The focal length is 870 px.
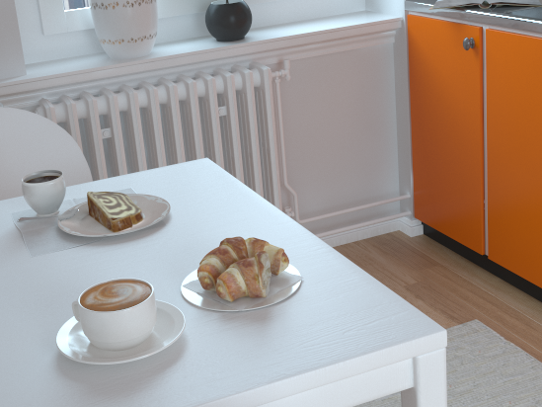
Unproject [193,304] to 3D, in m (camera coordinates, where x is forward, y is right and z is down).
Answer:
(1.17, -0.10, 0.13)

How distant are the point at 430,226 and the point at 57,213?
73.5 inches

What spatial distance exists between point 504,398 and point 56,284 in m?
1.39

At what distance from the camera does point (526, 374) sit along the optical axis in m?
2.34

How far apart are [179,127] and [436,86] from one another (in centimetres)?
87

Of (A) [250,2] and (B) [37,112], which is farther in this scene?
(A) [250,2]

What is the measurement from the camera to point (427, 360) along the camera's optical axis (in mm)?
1065

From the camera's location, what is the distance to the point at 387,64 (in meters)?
3.11

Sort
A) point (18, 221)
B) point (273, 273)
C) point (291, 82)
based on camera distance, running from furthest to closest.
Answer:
point (291, 82)
point (18, 221)
point (273, 273)

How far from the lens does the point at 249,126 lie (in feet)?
9.26

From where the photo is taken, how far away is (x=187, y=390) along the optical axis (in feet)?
3.21

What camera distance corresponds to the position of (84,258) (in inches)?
52.9

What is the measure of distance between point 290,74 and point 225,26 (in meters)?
0.31

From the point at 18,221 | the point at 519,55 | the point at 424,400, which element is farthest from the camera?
the point at 519,55

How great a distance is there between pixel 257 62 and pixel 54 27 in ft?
2.18

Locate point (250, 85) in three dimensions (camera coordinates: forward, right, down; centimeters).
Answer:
(277, -7, -38)

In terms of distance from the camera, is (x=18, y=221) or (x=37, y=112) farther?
(x=37, y=112)

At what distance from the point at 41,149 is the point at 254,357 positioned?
1.12m

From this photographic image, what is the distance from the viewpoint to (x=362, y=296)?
1156mm

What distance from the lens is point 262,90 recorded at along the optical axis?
283 centimetres

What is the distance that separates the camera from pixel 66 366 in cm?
104

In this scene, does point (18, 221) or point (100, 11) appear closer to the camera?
point (18, 221)

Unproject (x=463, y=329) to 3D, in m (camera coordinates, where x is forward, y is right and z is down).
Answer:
(2.59, 0.56, 0.36)
